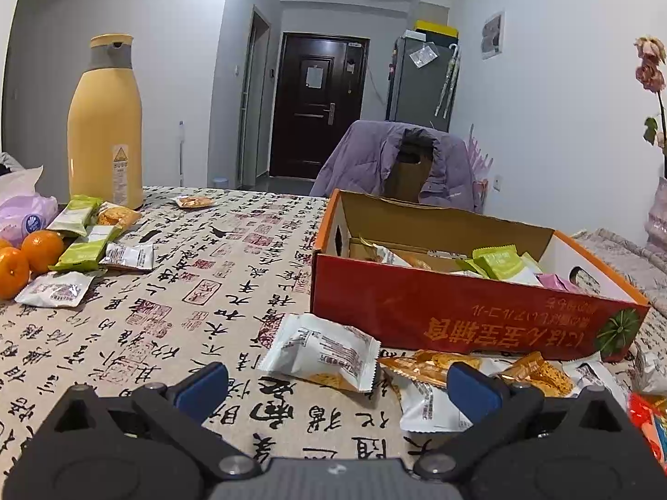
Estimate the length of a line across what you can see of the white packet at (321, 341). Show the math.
Real size ≈ 4.2 cm
Edge pixels: (314, 381), (326, 319)
Size in the image = sqrt((326 - 314)^2 + (381 - 319)^2) = 63 px
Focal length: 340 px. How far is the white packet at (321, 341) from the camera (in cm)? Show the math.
Distance from the camera = focal length * real size / size in the image = 340 * 4.2 / 63 = 22.7 cm
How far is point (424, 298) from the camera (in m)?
0.238
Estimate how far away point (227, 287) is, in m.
0.318
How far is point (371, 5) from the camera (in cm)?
340.0
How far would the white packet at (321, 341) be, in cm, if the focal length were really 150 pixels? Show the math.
Distance from the camera = focal length * real size / size in the image = 150 * 4.2 / 63 = 10.0 cm
